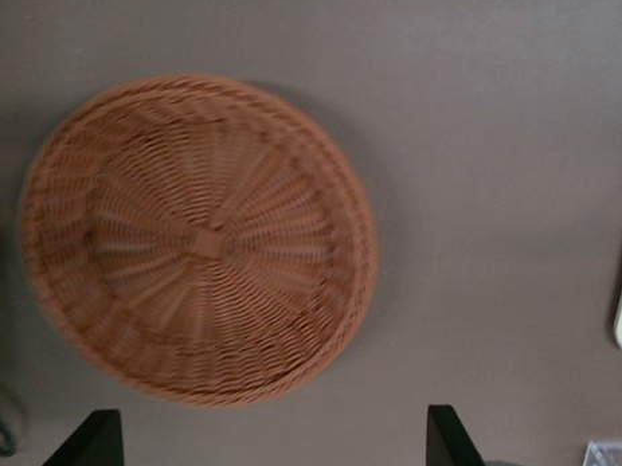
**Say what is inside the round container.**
nothing, it's empty

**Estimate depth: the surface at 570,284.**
19.3 inches

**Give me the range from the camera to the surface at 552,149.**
17.7 inches

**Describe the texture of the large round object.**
woven, wicker-like

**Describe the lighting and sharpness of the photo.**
dim and slightly blurry

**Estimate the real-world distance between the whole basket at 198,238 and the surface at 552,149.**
12.9 inches

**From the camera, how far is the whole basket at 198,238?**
18.9 inches

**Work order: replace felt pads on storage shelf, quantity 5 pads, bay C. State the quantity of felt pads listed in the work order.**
5 pads

